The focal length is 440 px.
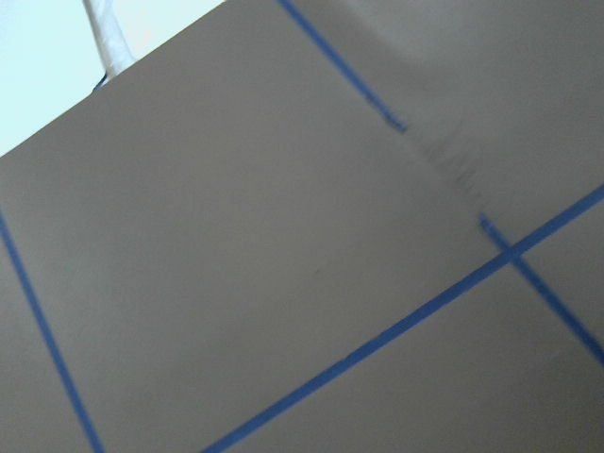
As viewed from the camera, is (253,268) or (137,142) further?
(137,142)

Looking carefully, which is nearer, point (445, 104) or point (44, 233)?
point (445, 104)

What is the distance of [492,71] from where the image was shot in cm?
40.7

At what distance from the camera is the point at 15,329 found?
435 mm

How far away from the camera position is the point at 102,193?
45.6cm

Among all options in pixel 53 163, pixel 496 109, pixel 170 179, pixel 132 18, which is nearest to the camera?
pixel 496 109

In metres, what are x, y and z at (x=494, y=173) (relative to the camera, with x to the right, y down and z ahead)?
(0.167, -0.049, 0.382)

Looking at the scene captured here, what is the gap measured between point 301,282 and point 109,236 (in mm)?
203

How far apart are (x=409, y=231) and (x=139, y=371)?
10.77 inches

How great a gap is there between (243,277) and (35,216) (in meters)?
0.245

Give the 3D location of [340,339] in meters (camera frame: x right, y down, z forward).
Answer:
(0.032, 0.093, 0.372)

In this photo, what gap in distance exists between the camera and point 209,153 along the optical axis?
445 millimetres

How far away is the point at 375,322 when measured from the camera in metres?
0.369

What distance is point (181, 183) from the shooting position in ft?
1.449

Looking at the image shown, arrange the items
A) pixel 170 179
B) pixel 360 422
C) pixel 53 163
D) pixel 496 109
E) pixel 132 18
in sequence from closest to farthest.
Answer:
pixel 360 422 < pixel 496 109 < pixel 170 179 < pixel 53 163 < pixel 132 18

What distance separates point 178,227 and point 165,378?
140 millimetres

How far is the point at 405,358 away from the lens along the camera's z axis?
357 mm

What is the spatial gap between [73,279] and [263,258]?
0.646ft

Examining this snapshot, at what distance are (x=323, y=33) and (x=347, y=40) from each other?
0.028 meters

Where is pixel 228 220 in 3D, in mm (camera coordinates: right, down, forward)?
(-70, -8, 420)

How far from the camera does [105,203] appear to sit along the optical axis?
0.452 metres

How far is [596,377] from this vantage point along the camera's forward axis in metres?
0.327

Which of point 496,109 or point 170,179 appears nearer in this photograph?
point 496,109
